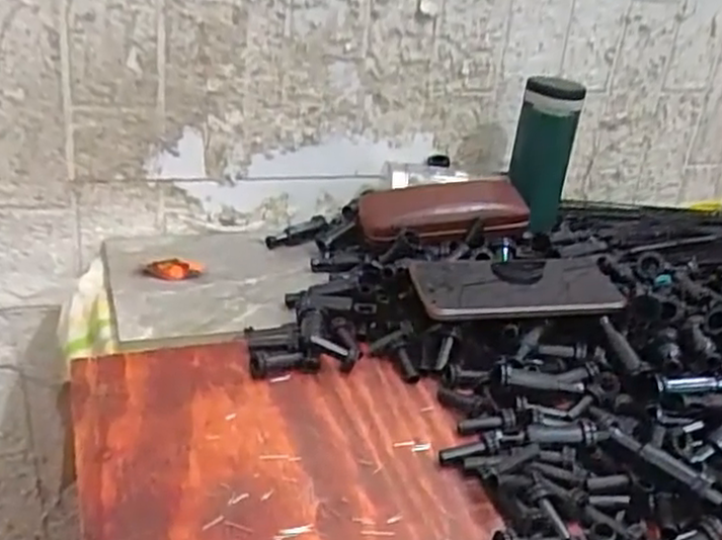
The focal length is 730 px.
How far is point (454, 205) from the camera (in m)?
0.664
